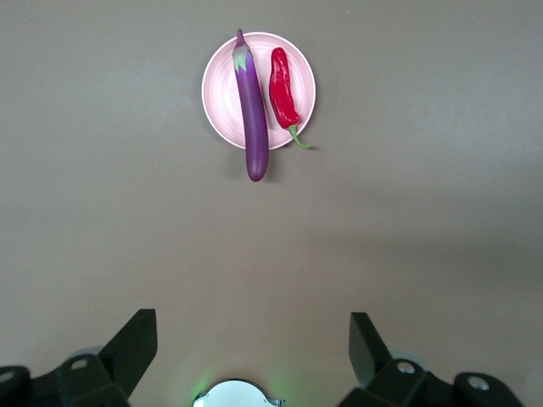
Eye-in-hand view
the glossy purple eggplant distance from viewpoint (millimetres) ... 547
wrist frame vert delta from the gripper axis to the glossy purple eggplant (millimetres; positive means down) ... -162
